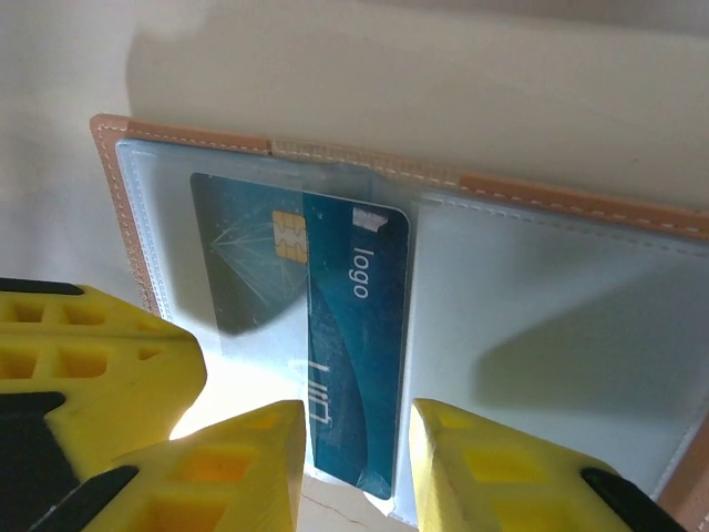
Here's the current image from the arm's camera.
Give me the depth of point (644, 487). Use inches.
3.2 inches
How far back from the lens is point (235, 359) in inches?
4.9 inches
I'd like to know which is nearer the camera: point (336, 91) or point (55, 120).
point (336, 91)
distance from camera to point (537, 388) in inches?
3.3 inches
